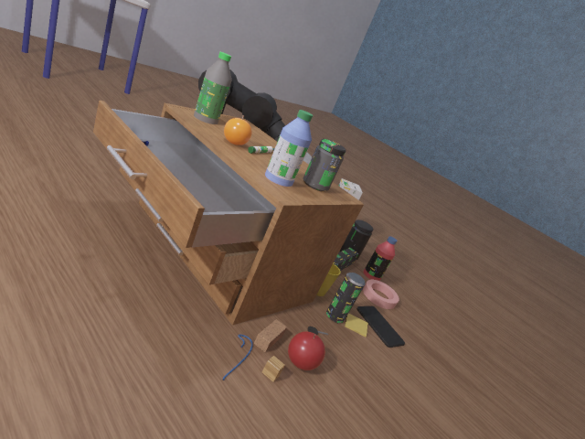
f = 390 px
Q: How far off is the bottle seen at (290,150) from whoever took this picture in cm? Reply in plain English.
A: The distance from the camera to the bottle seen at (290,150) is 79.6 centimeters.
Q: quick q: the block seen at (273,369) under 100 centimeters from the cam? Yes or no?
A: yes
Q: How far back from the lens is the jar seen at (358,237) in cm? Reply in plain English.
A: In this image, the depth of the jar seen at (358,237) is roughly 133.4 centimeters.
